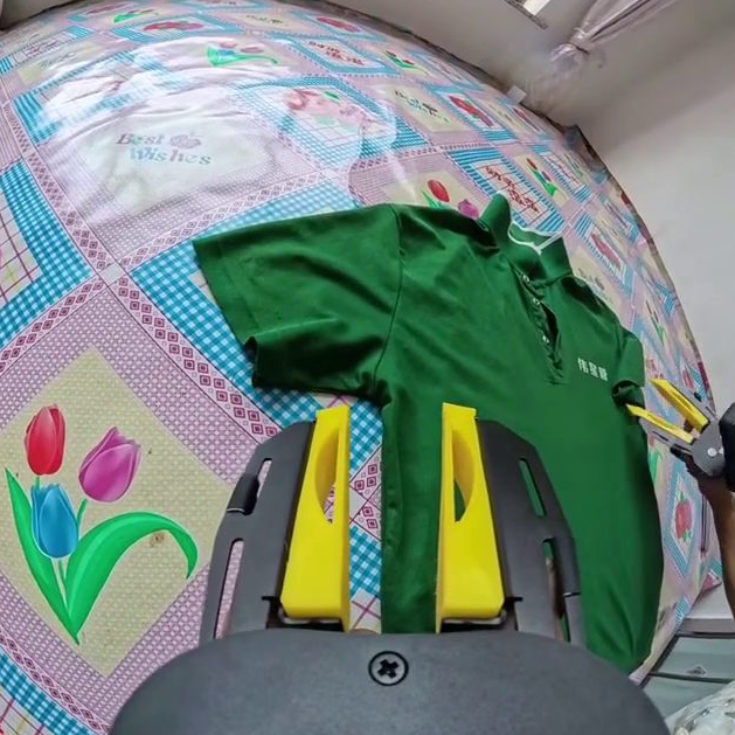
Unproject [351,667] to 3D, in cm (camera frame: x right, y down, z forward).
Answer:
(-0.4, 4.9, 3.9)

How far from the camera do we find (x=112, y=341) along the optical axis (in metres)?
0.211

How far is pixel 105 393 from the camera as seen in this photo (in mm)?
196

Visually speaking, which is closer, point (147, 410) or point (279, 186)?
point (147, 410)

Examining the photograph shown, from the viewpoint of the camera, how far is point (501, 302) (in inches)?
16.13

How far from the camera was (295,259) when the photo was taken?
301 millimetres

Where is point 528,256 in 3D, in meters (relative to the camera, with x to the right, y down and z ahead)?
(0.248, -0.182, 0.467)

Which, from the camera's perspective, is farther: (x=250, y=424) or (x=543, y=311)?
(x=543, y=311)

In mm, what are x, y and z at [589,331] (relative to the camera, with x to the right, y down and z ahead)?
(396, -78, 509)

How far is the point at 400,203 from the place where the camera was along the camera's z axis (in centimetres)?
38.4

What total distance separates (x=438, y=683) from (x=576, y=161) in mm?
1715

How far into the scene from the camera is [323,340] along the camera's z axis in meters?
0.260

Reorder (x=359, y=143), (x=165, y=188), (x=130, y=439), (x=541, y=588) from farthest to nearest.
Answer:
(x=359, y=143)
(x=165, y=188)
(x=130, y=439)
(x=541, y=588)

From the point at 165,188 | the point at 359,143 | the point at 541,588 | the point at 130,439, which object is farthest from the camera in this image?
the point at 359,143

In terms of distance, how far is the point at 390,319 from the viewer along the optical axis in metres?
0.314

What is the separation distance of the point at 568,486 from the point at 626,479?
0.610ft

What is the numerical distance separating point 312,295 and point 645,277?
4.070 feet

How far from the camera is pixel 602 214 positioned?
93.6cm

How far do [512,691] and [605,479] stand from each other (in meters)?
0.488

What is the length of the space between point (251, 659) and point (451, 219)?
46.9cm

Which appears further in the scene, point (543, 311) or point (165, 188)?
point (543, 311)

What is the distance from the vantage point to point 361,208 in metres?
0.357
